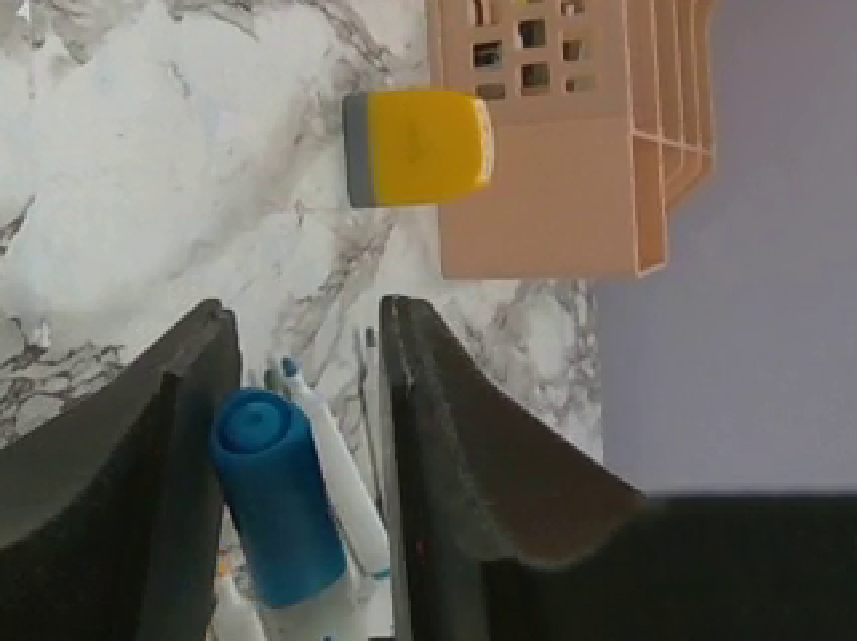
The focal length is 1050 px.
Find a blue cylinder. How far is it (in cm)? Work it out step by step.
Location: (260, 436)
Endpoints: (232, 508), (320, 479)
Size in the image = √((320 − 232)² + (508 − 479)²) = 93 px
Actual size ≈ 1.1 cm
Distance = focal length × actual size ÷ size in the image = 1050 × 1.1 ÷ 93 = 12.4 cm
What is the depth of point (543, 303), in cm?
63.7
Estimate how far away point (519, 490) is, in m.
0.08
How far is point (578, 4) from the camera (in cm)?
45.7
